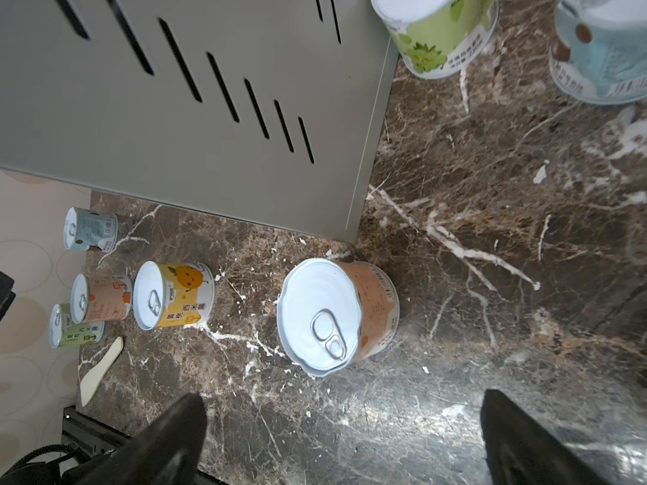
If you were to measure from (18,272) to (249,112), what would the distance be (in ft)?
2.597

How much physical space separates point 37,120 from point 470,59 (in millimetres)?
248

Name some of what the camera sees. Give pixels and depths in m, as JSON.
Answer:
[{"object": "orange can", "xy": [331, 314], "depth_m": 0.193}, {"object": "wooden spatula", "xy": [102, 372], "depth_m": 0.563}]

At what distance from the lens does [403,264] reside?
227 millimetres

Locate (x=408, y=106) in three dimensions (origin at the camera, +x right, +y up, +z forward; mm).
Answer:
(72, 108, 239)

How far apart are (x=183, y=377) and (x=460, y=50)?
0.463 meters

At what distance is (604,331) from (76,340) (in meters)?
0.746

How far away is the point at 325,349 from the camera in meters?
0.193

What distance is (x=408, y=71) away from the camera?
24.2 centimetres

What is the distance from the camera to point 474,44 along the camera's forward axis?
0.200 m

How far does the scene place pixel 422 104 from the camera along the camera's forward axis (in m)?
0.231

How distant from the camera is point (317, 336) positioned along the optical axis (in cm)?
19.8

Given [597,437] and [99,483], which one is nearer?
[99,483]

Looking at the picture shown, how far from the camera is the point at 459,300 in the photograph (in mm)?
199

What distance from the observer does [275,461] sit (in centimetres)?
28.9

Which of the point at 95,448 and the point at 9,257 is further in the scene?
the point at 9,257

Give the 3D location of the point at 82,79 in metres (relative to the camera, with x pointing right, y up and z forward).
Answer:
(-0.081, 0.052, 0.102)

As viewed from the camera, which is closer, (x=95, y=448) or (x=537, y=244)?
(x=537, y=244)
